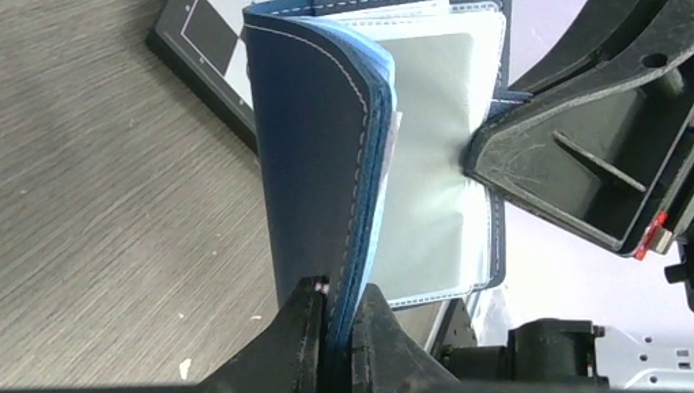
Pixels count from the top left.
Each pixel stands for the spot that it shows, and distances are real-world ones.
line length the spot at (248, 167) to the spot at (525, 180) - 0.227m
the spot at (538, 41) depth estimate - 0.680m
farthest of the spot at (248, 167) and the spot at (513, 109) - the spot at (248, 167)
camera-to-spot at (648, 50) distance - 0.201m
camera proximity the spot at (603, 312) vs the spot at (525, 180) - the spot at (525, 180)
